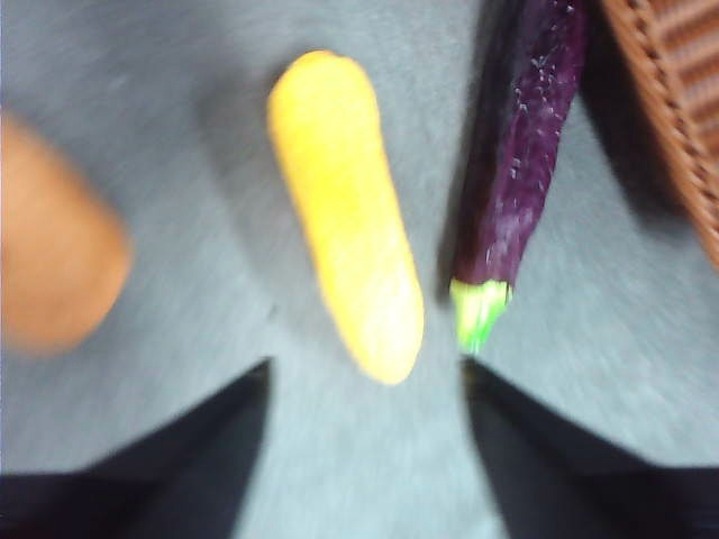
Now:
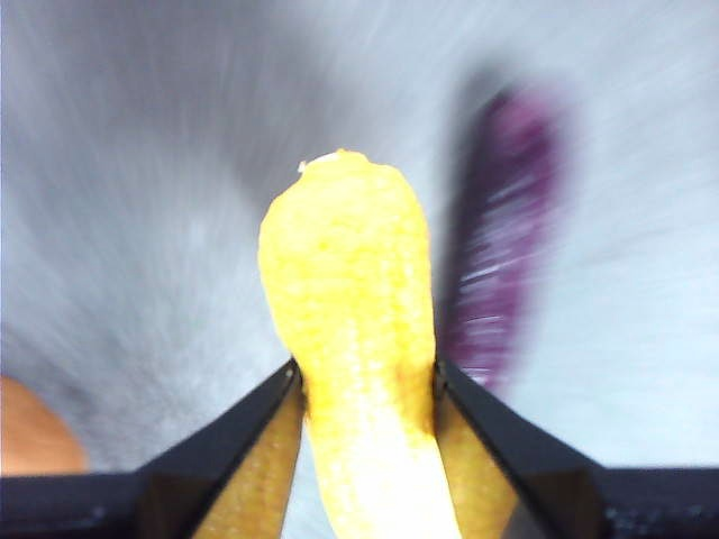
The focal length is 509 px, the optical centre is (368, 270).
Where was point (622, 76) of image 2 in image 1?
out of view
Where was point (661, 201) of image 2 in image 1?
hidden
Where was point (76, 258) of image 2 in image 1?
[142, 69]
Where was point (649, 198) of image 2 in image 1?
hidden
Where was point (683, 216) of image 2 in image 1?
hidden
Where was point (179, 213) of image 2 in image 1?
[244, 43]
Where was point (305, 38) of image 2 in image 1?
out of view
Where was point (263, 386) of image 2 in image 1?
on the gripper
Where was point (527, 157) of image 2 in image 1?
[568, 18]
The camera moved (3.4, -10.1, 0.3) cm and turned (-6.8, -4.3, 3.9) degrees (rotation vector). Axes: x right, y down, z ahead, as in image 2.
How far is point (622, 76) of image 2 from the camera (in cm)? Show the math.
In image 1: out of view, so can't triangulate
Depth ≈ 24.3 cm
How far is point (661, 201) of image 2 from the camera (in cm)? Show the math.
In image 1: hidden, so can't triangulate
Depth ≈ 25.7 cm
